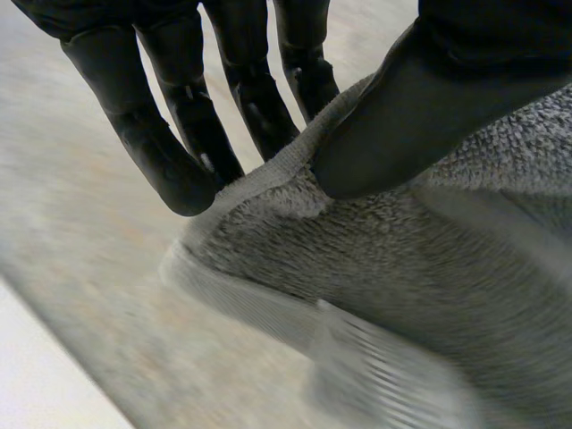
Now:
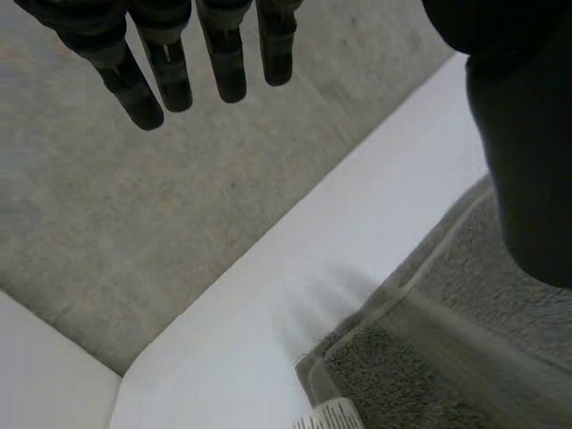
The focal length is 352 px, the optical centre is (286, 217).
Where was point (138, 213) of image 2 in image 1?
[276, 391]
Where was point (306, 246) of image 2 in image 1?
out of view
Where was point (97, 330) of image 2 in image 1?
out of view
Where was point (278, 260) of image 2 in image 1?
out of view
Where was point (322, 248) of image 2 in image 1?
out of view
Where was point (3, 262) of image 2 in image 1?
out of view
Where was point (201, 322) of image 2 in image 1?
out of view
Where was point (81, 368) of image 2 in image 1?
out of view
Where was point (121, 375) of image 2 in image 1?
out of view
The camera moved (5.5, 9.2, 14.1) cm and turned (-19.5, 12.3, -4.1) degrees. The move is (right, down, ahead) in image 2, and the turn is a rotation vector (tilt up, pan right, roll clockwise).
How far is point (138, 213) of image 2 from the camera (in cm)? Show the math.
Match in image 1: (276, 391)
Lens distortion: small
Corrected for the turn = (276, 391) rotated by (19.5, -12.3, 4.1) degrees = (195, 258)
Disparity in x = 195 - 138 = 57 px
Pixels from centre = 195 - 286 = -91 px
Depth = (focal length · move right - pixels from centre · move ahead) / disparity = (352 · 5.5 - (-91) · 14.1) / 57 = (1936 - (-1283.1)) / 57 = 3219.1 / 57 = 56.5 cm
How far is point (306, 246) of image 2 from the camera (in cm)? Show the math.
Match in image 1: out of view, so can't triangulate
Estimated depth ≈ 46.1 cm
